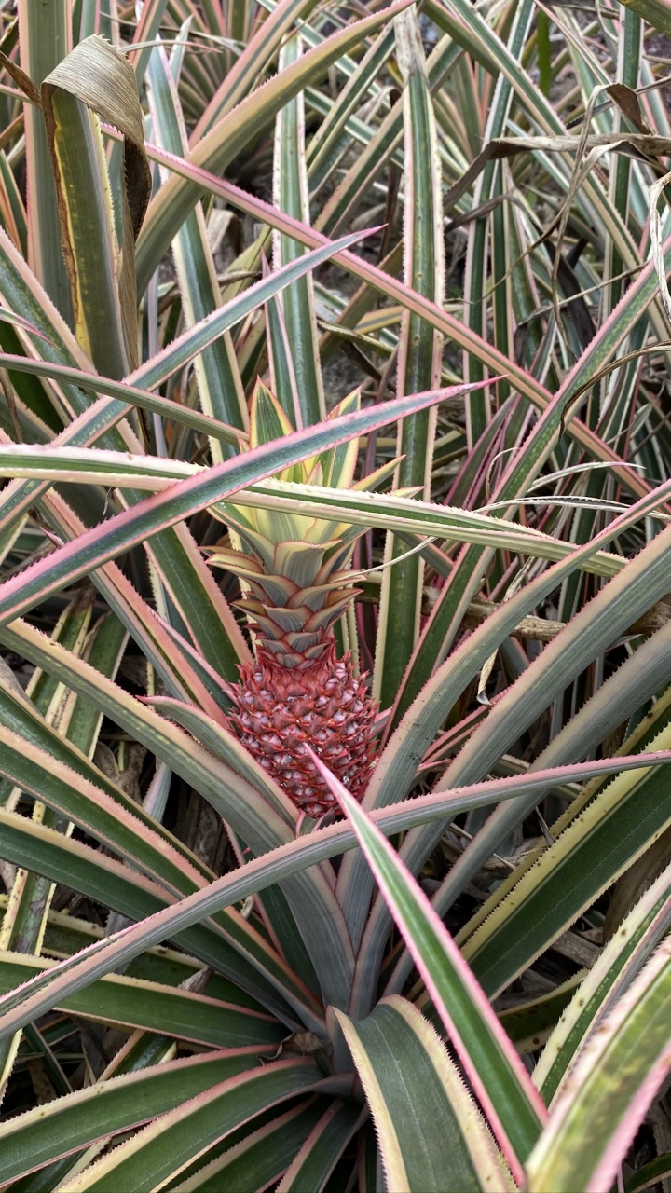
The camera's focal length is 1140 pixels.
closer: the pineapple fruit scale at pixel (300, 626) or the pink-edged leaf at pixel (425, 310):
The pineapple fruit scale
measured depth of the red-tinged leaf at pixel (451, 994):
47.9 cm
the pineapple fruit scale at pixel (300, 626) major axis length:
26.4 cm
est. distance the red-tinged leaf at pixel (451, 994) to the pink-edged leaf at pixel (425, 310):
51.4 cm
